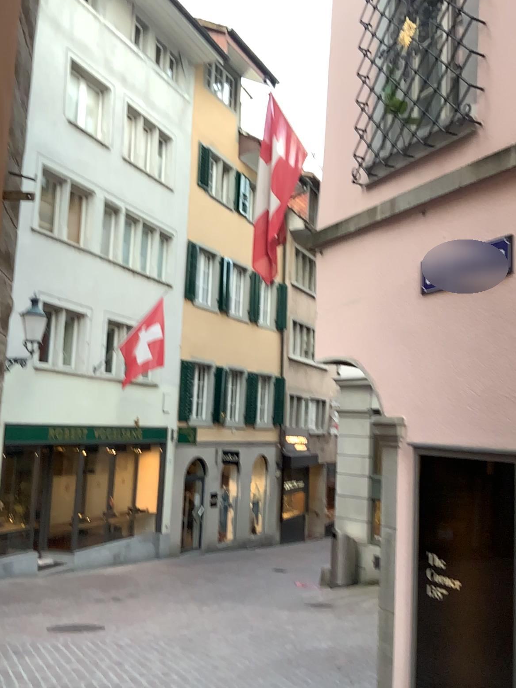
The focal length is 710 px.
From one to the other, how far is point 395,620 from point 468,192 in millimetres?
2660

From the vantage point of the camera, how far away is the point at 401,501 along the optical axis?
4.48 m

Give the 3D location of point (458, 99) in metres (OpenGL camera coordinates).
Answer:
(1.20, 1.46, -4.28)

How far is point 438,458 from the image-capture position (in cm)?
417

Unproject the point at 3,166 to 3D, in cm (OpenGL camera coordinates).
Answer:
(-92, 65, -261)

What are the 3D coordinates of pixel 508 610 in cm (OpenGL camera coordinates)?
(127, -135, -356)

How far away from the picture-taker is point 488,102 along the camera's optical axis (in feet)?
13.4

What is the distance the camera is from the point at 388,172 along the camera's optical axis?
15.8 feet

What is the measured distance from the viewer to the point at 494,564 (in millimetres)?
3670

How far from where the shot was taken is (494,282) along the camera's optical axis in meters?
3.89

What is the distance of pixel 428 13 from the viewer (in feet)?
15.1

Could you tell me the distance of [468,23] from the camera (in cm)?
428

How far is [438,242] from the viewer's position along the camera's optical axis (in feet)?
14.3
